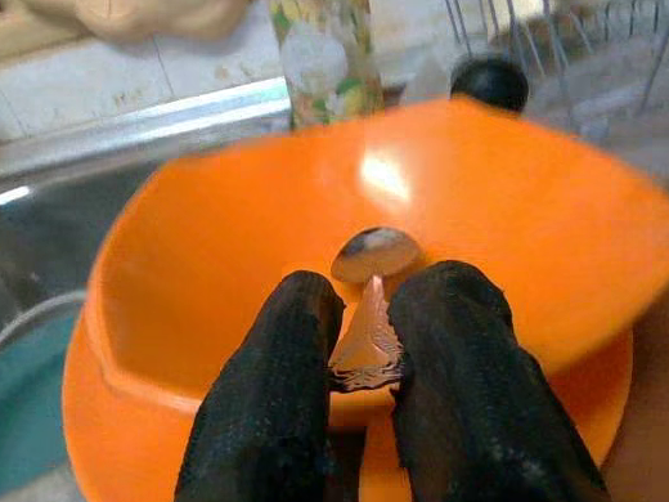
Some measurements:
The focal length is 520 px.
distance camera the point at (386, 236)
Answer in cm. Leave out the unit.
23.1
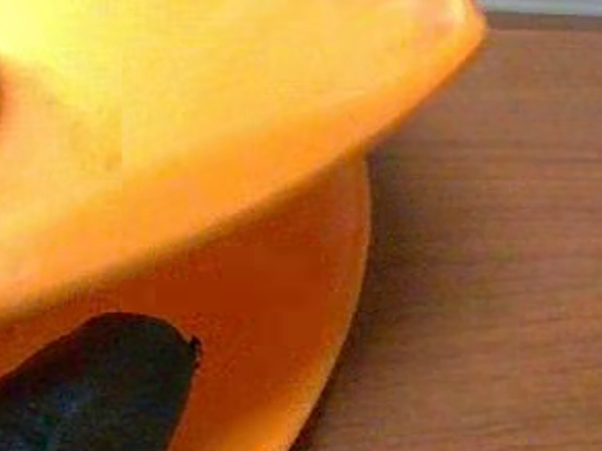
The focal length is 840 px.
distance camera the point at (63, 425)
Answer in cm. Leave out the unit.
7.2
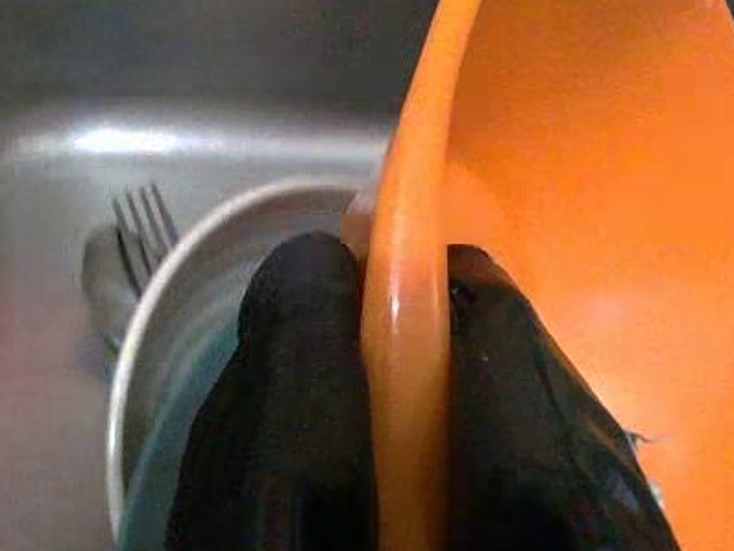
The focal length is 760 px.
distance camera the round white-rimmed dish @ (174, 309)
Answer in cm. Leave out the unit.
21.0
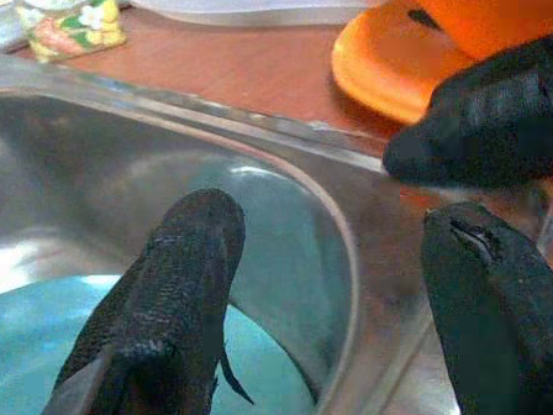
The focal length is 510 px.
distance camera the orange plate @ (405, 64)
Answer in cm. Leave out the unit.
26.1
